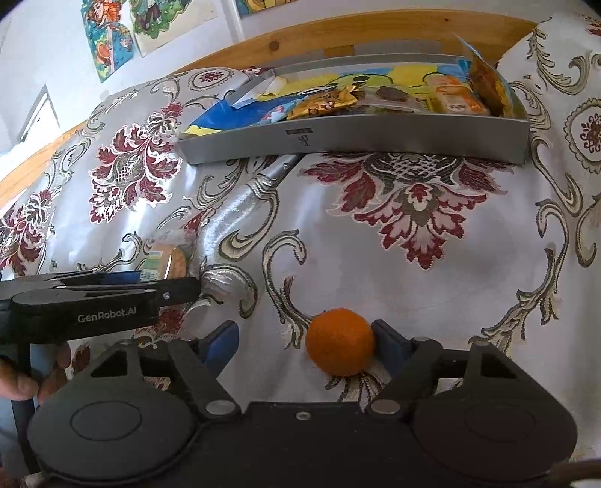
Q: Could you estimate how far the spot at (202, 33) is from the camera?
A: Around 435 millimeters.
Q: how far the spot at (541, 193) from the spot at (274, 139)
A: 220 millimeters or so.
Q: Depth comparison between the spot at (326, 169) and the fuzzy orange ball located at (340, 342): which is farther?
A: That's the spot at (326, 169).
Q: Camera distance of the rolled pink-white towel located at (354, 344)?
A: I can't find the rolled pink-white towel in this picture.
